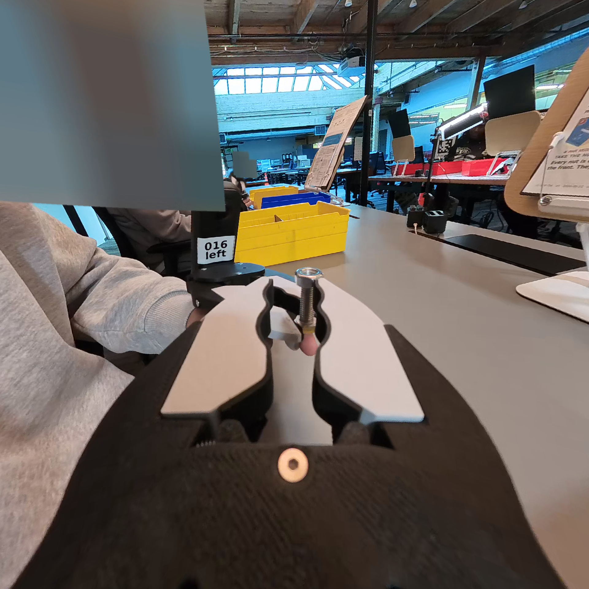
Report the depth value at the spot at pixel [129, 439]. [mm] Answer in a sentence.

Looking through the camera, the spot at pixel [129, 439] is about 58 mm away.

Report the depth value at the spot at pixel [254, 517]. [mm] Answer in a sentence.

Looking through the camera, the spot at pixel [254, 517] is about 43 mm away.

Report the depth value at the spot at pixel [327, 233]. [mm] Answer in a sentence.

Looking through the camera, the spot at pixel [327, 233] is about 592 mm away.

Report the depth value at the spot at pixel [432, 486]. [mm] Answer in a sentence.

Looking through the camera, the spot at pixel [432, 486] is about 48 mm away.

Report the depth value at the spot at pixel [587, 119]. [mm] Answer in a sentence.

Looking through the camera, the spot at pixel [587, 119] is about 298 mm away.

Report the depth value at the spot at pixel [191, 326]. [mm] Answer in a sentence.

Looking through the camera, the spot at pixel [191, 326] is about 93 mm away.

